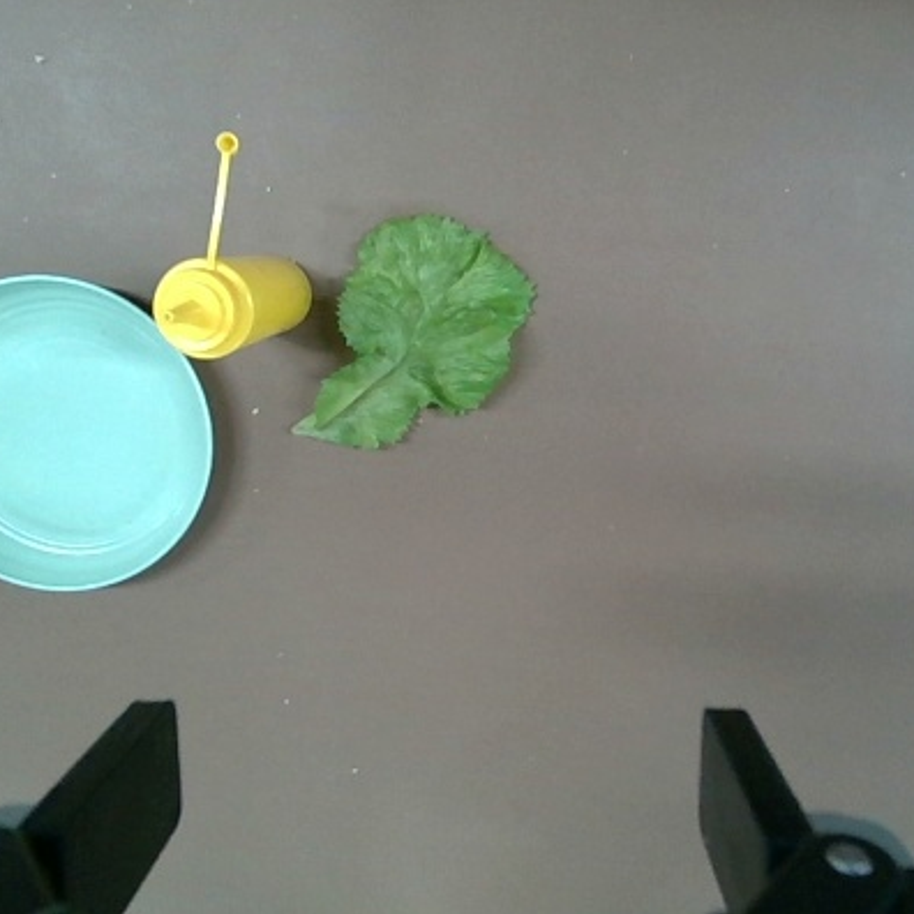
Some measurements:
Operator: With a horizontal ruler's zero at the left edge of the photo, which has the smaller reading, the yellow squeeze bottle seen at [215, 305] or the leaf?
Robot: the yellow squeeze bottle
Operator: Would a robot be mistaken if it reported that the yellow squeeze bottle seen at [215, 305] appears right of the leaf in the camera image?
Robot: yes
